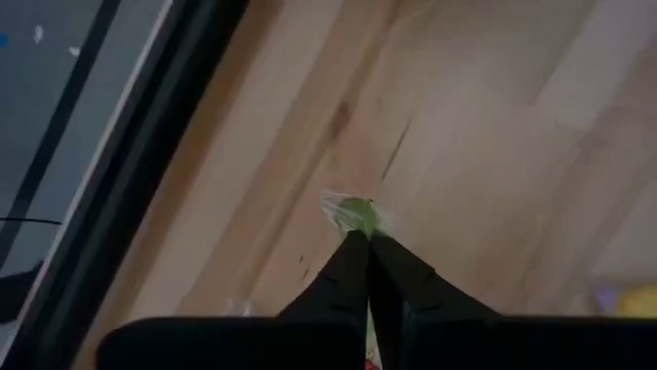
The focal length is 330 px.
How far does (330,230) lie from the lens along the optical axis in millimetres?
148

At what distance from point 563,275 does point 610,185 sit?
3.9cm

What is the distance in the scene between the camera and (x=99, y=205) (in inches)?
5.98

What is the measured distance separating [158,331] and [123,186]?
13.8 centimetres

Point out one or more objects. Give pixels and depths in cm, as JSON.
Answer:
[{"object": "small pale green candy", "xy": [353, 214], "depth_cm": 14.6}]

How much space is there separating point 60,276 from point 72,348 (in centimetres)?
4.3

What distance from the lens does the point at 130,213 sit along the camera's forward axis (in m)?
0.158

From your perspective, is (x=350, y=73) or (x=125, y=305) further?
(x=125, y=305)

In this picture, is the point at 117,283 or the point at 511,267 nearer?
the point at 511,267

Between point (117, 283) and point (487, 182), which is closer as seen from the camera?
point (487, 182)

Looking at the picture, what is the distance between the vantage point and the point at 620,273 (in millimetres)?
126

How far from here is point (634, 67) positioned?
125 mm

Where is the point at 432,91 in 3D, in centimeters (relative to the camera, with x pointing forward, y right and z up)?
(13.9, 4.3, 4.0)

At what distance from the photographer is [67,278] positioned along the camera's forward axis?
6.14 inches

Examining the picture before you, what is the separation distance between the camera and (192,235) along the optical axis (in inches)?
6.35

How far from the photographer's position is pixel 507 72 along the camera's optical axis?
0.134 metres

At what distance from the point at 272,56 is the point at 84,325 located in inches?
6.50

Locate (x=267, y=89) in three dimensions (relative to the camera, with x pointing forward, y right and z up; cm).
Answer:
(15.4, -2.9, 4.5)
